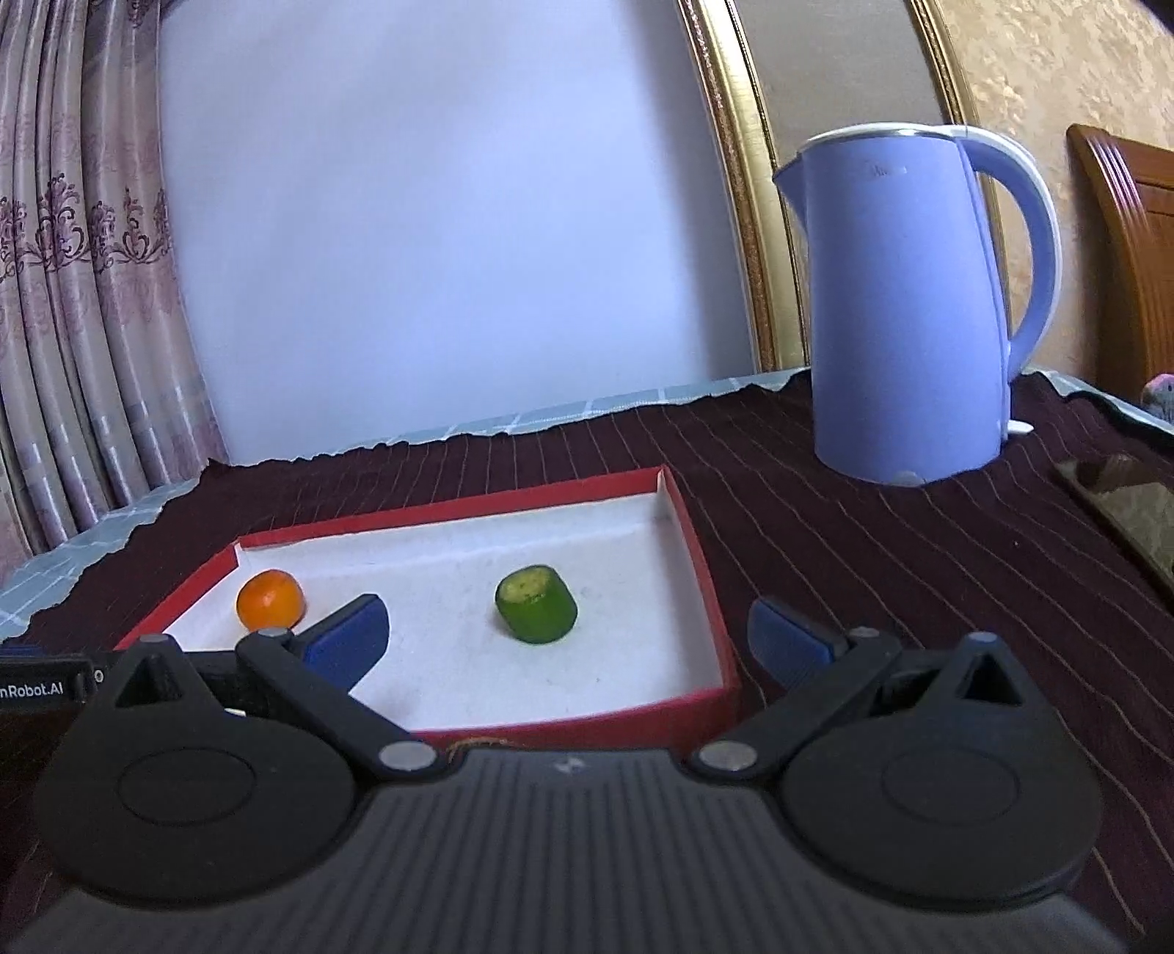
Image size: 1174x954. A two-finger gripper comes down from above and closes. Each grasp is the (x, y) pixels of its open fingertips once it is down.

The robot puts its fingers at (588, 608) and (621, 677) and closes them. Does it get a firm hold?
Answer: No

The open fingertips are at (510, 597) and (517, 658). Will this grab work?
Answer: Yes

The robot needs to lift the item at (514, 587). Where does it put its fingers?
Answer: [[469, 626], [614, 600]]

